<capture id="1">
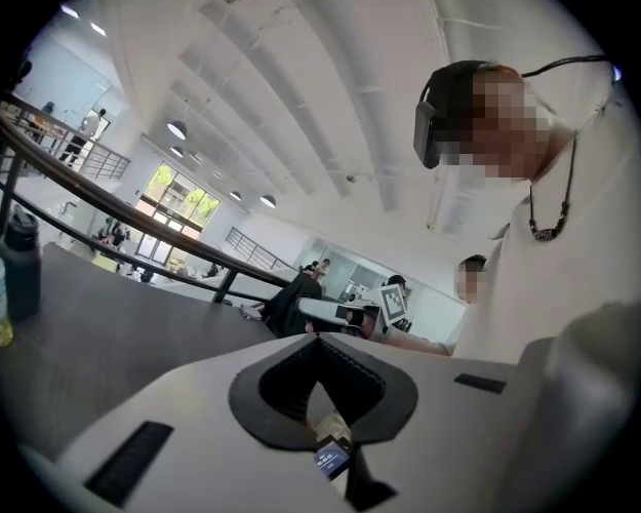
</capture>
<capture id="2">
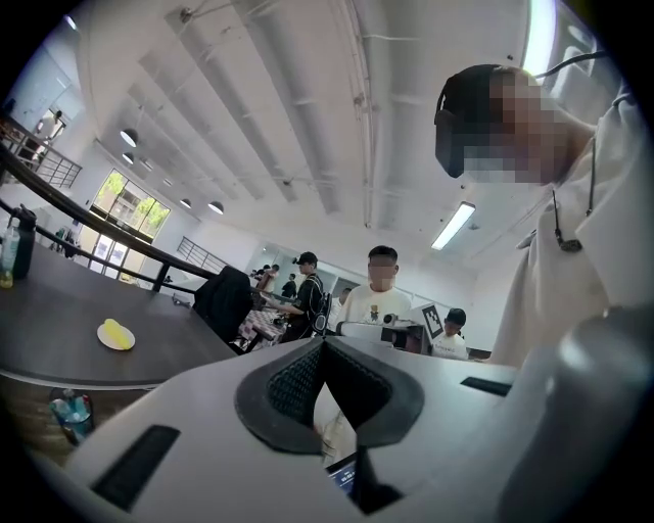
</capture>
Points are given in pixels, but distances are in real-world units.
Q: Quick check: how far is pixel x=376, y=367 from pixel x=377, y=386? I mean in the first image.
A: 0.3 inches
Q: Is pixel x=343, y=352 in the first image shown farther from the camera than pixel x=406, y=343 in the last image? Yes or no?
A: no
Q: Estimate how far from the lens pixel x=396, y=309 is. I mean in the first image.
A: 10.1 inches
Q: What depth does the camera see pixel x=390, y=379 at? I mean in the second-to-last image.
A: 1.9 inches
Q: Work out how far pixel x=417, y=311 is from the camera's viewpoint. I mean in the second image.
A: 9.2 inches
